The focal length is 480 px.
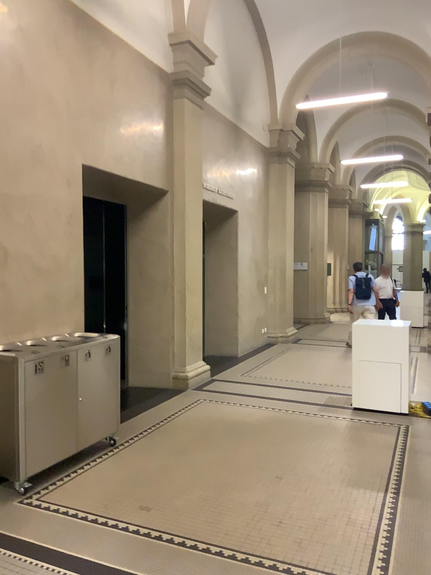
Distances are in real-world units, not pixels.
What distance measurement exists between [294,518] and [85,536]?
1302 millimetres

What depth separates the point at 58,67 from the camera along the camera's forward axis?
4516 mm

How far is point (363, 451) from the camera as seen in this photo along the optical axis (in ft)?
13.6

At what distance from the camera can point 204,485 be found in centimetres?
355

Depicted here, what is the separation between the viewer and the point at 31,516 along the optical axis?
3.14 metres

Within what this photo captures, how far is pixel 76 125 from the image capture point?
186 inches

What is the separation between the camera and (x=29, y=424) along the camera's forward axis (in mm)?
3484

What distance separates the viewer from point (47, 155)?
4348mm

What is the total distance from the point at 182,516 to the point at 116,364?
65.8 inches

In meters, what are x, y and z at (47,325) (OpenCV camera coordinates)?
(-1.53, 0.41, 4.37)

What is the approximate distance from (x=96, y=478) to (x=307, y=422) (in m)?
2.29

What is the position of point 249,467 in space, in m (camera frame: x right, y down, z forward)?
(0.28, 1.51, 3.87)

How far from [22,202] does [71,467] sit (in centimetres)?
225

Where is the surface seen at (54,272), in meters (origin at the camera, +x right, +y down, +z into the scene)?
(-1.50, -0.09, 4.45)

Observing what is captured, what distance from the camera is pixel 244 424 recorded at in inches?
194

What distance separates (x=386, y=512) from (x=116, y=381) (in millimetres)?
2479

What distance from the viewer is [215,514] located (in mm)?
3123
